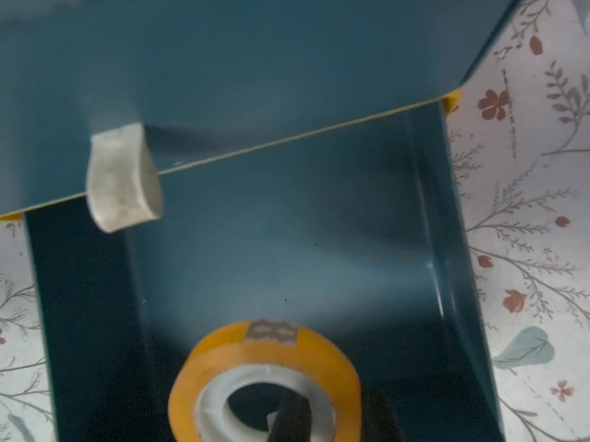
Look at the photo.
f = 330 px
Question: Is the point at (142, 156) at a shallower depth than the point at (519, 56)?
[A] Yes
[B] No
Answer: A

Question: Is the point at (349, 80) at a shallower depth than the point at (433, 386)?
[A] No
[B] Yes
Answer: B

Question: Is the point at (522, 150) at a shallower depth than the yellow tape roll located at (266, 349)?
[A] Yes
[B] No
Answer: B

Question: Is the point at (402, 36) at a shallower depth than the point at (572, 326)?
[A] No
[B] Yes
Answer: B

